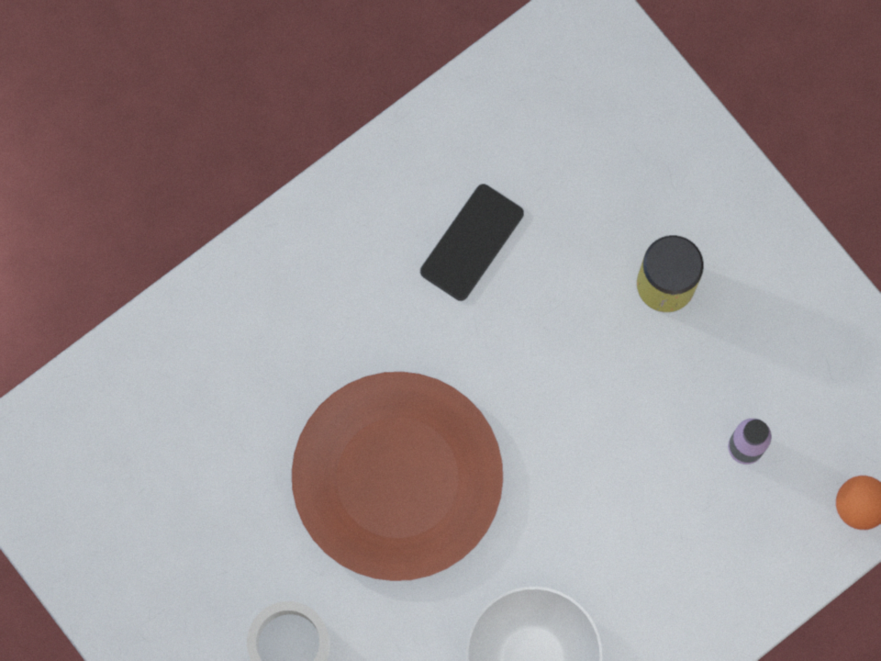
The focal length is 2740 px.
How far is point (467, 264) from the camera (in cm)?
341.0
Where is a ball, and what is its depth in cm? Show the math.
Position in the image: (860, 502)
Edge pixels: (858, 476), (858, 529)
Span in pixels = 529 - 476 = 53 px
Physical span ≈ 6.4 cm
Distance = focal length * physical span / span in pixels = 2740 * 6.4 / 53 = 330.9 cm
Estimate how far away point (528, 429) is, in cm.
337.6
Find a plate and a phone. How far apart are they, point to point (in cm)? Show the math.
Plate: at (396, 476), depth ≈ 335.8 cm
Phone: at (472, 242), depth ≈ 341.6 cm
Difference in the image plane ≈ 30.2 cm
Depth difference = 341.6 - 335.8 = 5.8 cm
Straight-line distance = sqrt(difference in the image plane^2 + depth difference^2) = sqrt(30.2^2 + 5.8^2) = 30.8 cm
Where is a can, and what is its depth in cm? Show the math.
Position in the image: (670, 274)
Edge pixels: (642, 264), (698, 283)
Span in pixels = sqrt((698 - 642)^2 + (283 - 264)^2) = 59 px
Physical span ≈ 7.2 cm
Distance = focal length * physical span / span in pixels = 2740 * 7.2 / 59 = 334.4 cm
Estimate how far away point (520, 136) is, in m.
3.454
